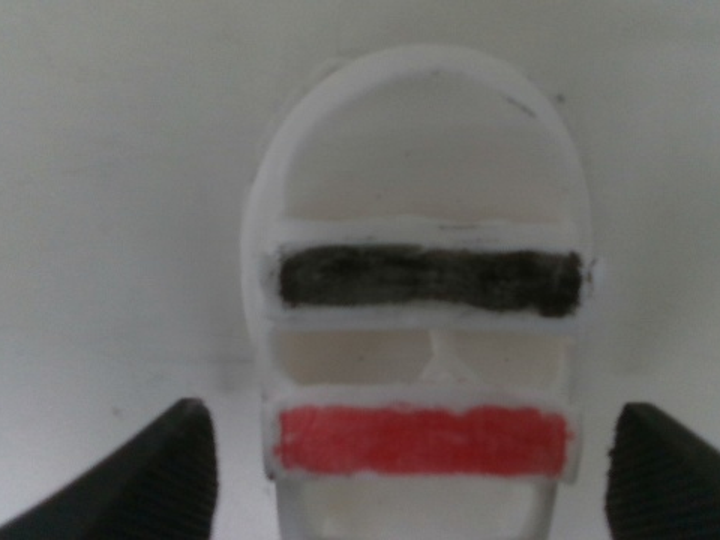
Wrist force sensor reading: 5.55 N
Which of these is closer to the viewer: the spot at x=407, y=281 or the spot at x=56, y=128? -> The spot at x=407, y=281.
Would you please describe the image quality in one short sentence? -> The image is soft and slightly blurry, with dull lighting.
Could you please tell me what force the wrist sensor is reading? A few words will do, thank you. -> It reads 5.55 N.
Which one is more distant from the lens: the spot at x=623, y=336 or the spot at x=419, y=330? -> The spot at x=623, y=336.
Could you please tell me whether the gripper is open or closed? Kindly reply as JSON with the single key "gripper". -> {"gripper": "open"}
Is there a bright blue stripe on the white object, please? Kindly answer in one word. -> No
